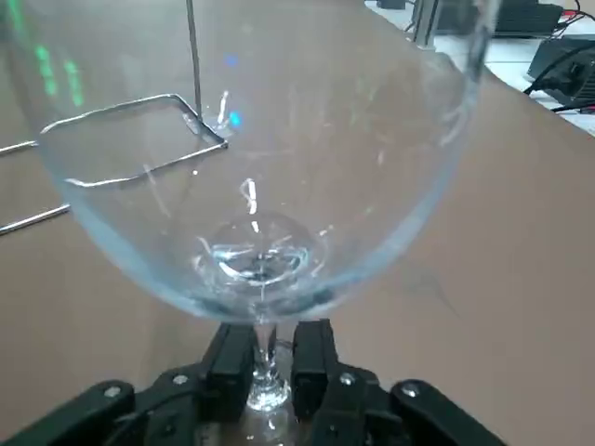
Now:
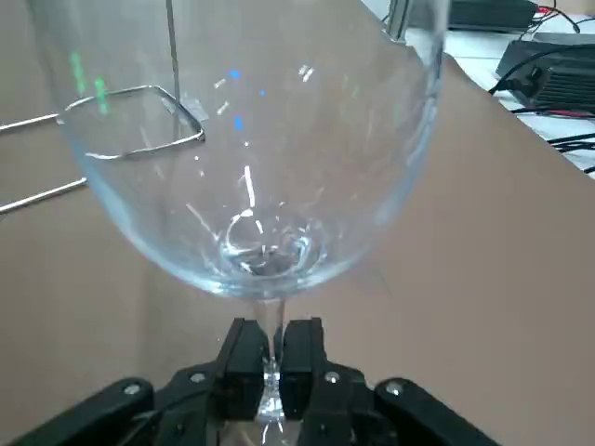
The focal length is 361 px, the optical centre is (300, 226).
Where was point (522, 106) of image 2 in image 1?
[562, 105]
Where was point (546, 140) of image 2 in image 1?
[594, 136]
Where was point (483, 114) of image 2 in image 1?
[522, 114]
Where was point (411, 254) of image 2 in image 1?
[465, 264]
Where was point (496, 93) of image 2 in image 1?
[532, 93]
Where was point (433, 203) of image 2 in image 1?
[482, 207]
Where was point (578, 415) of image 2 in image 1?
out of view
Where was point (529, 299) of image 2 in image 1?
out of view
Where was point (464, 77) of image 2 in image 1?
[494, 80]
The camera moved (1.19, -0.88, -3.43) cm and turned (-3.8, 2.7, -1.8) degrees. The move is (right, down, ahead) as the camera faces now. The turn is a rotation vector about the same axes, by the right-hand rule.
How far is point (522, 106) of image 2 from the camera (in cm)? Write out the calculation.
In image 1: (562, 105)
Lens distortion: small
Corrected for the turn = (562, 105) rotated by (3.8, -2.7, 1.8) degrees = (547, 90)
Shift in x = 547 - 522 = 25 px
Pixels from centre = 547 - 300 = 247 px
Depth = (focal length · move right - pixels from centre · move ahead) / shift = (361 · 1.19 - 247 · (-3.43)) / 25 = (429.59 - (-847.21)) / 25 = 1276.8 / 25 = 51.1 cm
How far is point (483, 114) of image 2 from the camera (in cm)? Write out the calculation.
In image 1: (522, 114)
Lens distortion: small
Corrected for the turn = (522, 114) rotated by (3.8, -2.7, 1.8) degrees = (507, 98)
Shift in x = 507 - 483 = 24 px
Pixels from centre = 507 - 300 = 207 px
Depth = (focal length · move right - pixels from centre · move ahead) / shift = (361 · 1.19 - 207 · (-3.43)) / 24 = (429.59 - (-710.01)) / 24 = 1139.6 / 24 = 47.5 cm
